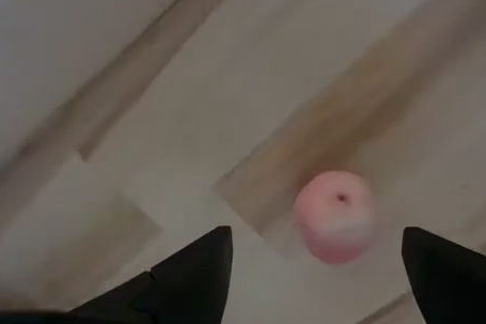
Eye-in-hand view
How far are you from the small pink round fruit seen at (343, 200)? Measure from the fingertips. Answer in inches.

Close to 0.7in.

